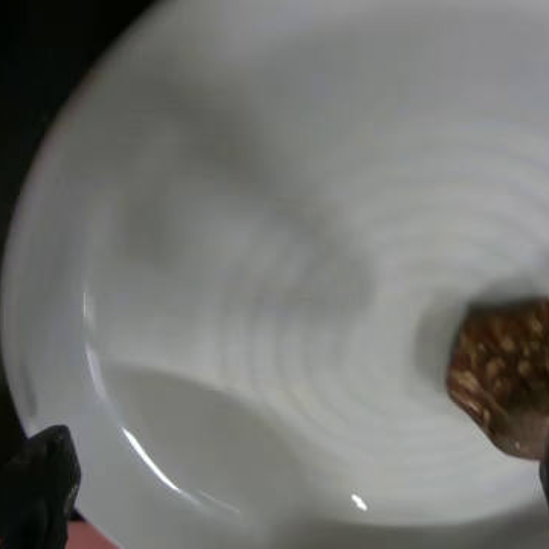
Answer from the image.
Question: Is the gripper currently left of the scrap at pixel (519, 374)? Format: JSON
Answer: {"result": true}

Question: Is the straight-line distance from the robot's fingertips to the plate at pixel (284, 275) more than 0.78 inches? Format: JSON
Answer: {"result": true}

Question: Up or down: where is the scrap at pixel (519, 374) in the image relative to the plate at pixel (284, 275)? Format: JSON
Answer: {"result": "down"}

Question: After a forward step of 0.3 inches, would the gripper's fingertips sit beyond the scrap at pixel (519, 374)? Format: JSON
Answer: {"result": false}

